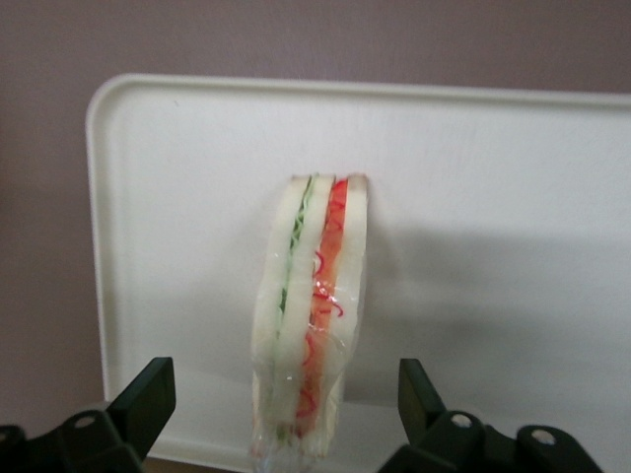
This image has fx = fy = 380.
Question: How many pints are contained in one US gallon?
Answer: One US gallon contains eight US pints.

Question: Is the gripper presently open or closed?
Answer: It is open.

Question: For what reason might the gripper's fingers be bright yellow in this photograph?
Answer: The gripper's fingers are in fact black, not yellow.

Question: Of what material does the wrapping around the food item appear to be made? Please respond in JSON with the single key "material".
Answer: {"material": "clear plastic"}

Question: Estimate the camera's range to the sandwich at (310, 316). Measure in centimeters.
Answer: 16.3

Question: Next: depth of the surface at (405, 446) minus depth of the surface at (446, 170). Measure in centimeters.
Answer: -13.7

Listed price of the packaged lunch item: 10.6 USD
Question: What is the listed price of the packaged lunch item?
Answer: 10.6 USD

